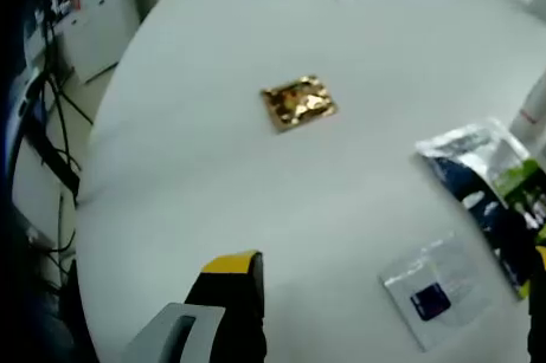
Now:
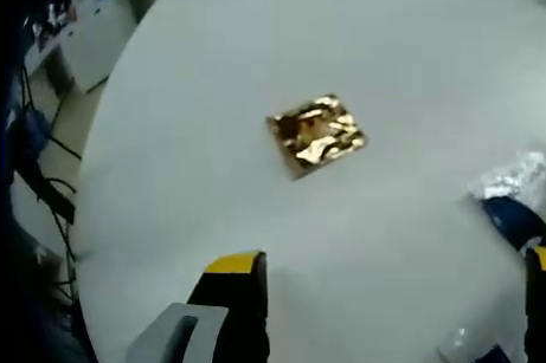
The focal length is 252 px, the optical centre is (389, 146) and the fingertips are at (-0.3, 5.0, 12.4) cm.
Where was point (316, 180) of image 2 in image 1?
[295, 136]
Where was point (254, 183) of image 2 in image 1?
[245, 136]
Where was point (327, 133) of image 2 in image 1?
[306, 102]
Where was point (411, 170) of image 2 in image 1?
[371, 132]
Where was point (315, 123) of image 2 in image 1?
[297, 95]
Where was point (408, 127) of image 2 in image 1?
[373, 101]
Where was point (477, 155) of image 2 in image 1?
[430, 125]
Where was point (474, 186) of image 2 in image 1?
[422, 146]
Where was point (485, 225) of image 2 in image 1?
[430, 178]
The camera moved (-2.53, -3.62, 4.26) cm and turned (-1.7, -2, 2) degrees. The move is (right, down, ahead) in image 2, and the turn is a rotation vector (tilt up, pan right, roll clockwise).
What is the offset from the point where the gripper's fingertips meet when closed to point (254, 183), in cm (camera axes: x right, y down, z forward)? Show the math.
Same point in image 1: (245, 136)
Lens distortion: too large to triangulate
Estimated depth ≈ 15.3 cm
Right of the camera ≈ -9.3 cm
Down from the camera ≈ 2.5 cm
From the fingertips = (right, down, depth) - fingertips = (-9.3, 2.5, 15.3) - (-0.3, 5.0, 12.4) = (-9.0, -2.5, 2.9) cm
Between the fingers? no
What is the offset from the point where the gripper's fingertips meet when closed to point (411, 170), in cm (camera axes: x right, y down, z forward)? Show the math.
Same point in image 1: (371, 132)
Lens distortion: small
With the camera's turn undone = (371, 132) rotated by (1.7, 2, -2) degrees = (379, 125)
Shift in y = 125 - 170 = -45 px
Pixels from centre = 125 - 146 = -21 px
Depth = (focal length · move down - pixels from centre · move ahead) / shift = (252 · (-3.62) - (-21) · 4.26) / (-45) = (-912.24 - (-89.46)) / (-45) = -822.78 / (-45) = 18.3 cm
Right of the camera = (x - centre x) · depth / focal length = (411 - 389) · 18.3 / 252 = 1.6 cm
Down from the camera = (y - centre y) · depth / focal length = (170 - 146) · 18.3 / 252 = 1.7 cm
From the fingertips = (right, down, depth) - fingertips = (1.6, 1.7, 18.3) - (-0.3, 5.0, 12.4) = (1.9, -3.3, 5.9) cm
Between the fingers? no
